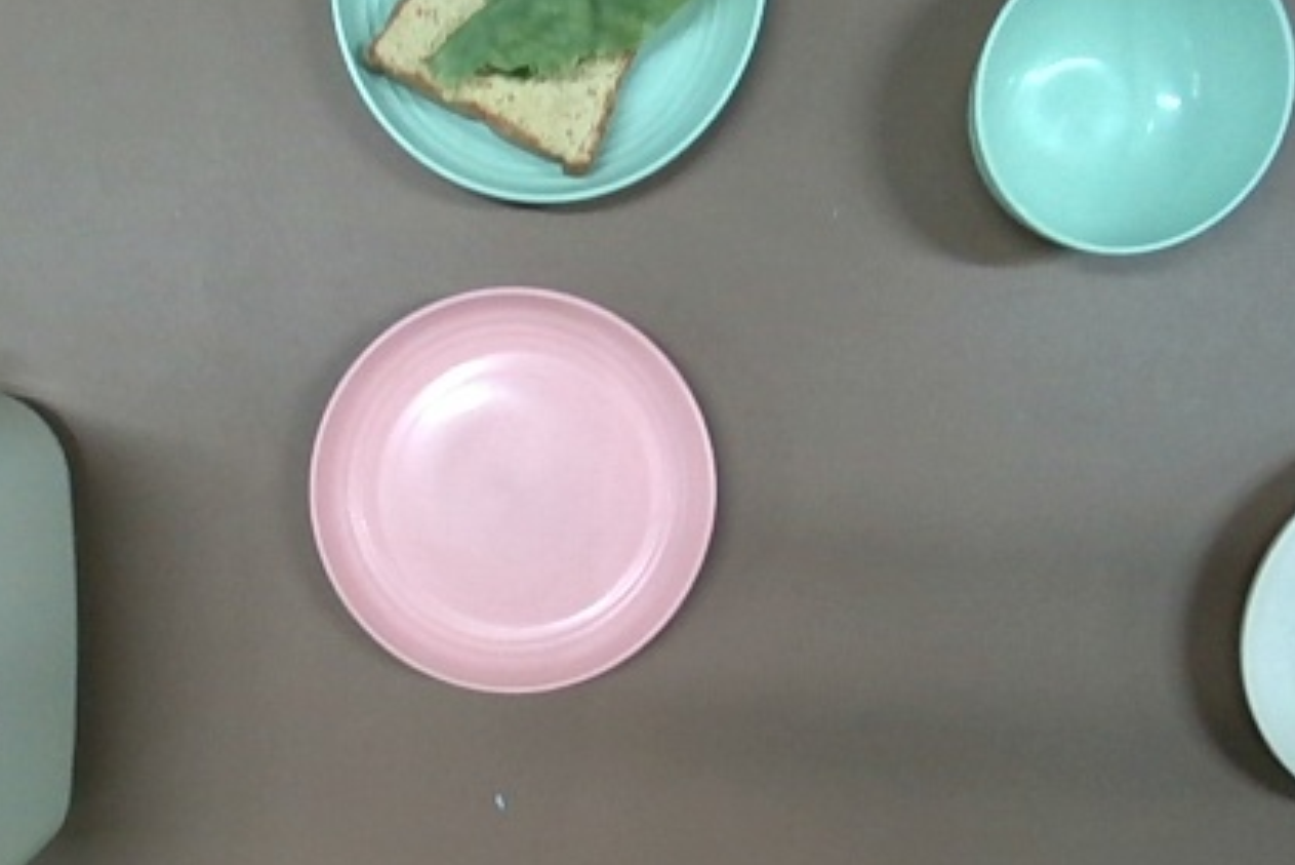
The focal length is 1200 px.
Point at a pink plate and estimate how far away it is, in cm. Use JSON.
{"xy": [515, 472], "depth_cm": 60.3}
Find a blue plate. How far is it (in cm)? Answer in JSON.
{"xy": [687, 75], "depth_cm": 55.1}
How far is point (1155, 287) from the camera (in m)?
0.569
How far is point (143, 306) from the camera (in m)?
0.596
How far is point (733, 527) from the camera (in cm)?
60.2
